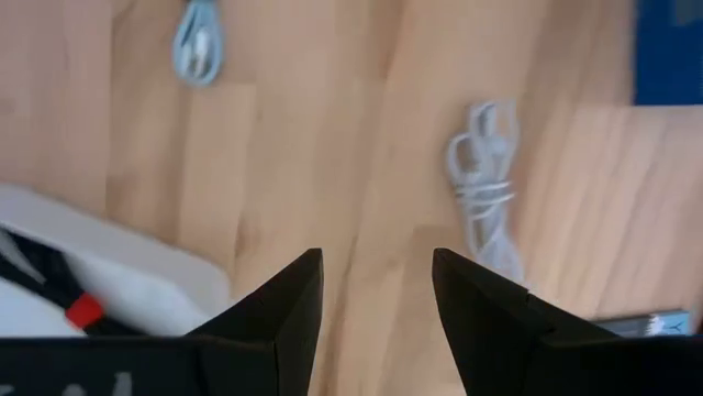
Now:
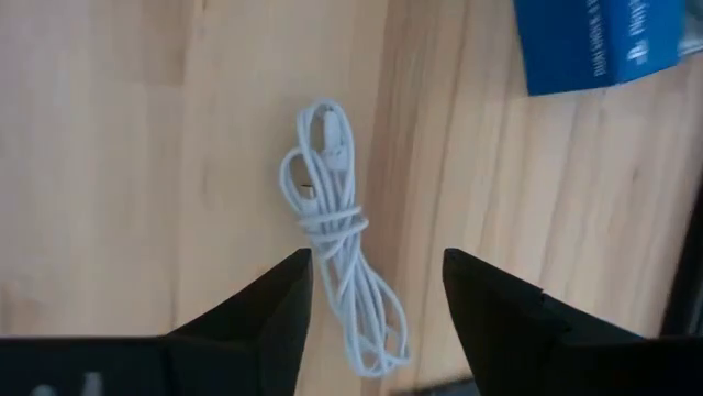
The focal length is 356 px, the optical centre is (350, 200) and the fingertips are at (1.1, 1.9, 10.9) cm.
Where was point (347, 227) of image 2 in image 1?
[498, 196]
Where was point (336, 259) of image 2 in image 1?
[485, 221]
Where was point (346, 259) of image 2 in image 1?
[495, 222]
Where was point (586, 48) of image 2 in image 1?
[695, 75]
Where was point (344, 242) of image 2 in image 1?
[495, 208]
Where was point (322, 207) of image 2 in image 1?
[481, 179]
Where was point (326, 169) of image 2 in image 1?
[488, 152]
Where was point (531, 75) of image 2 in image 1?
[640, 89]
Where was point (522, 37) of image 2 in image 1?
[637, 57]
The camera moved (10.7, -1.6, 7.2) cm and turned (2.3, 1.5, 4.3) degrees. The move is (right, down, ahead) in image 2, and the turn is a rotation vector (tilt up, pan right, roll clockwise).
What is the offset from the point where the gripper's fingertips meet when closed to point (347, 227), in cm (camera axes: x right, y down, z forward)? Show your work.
Same point in image 1: (498, 196)
Lens distortion: small
Corrected for the turn = (498, 196) rotated by (-2.3, -1.5, -4.3) degrees = (487, 200)
Shift in x = 487 - 347 = 140 px
Pixels from centre = 487 - 350 = 137 px
Depth = (focal length · move right - pixels from centre · move ahead) / shift = (356 · 10.7 - 137 · 7.2) / 140 = (3809.2 - 986.4) / 140 = 2822.8 / 140 = 20.2 cm
Right of the camera = (x - centre x) · depth / focal length = (347 - 350) · 20.2 / 356 = -0.2 cm
Down from the camera = (y - centre y) · depth / focal length = (227 - 200) · 20.2 / 356 = 1.5 cm
Offset = (right, down, depth) - fingertips = (-0.2, 1.5, 20.2) - (1.1, 1.9, 10.9) = (-1.3, -0.4, 9.3) cm
Between the fingers? no
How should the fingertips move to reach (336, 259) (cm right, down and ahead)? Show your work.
Same point in image 1: (485, 221)
Lens distortion: small
Corrected for the turn = (485, 221) rotated by (-2.3, -1.5, -4.3) degrees = (476, 225)
Shift in x = 476 - 336 = 140 px
Pixels from centre = 476 - 350 = 126 px
Depth = (focal length · move right - pixels from centre · move ahead) / shift = (356 · 10.7 - 126 · 7.2) / 140 = (3809.2 - 907.2) / 140 = 2902 / 140 = 20.7 cm
Right of the camera = (x - centre x) · depth / focal length = (336 - 350) · 20.7 / 356 = -0.8 cm
Down from the camera = (y - centre y) · depth / focal length = (259 - 200) · 20.7 / 356 = 3.4 cm
Offset = (right, down, depth) - fingertips = (-0.8, 3.4, 20.7) - (1.1, 1.9, 10.9) = (-1.9, 1.5, 9.8) cm
Between the fingers? no
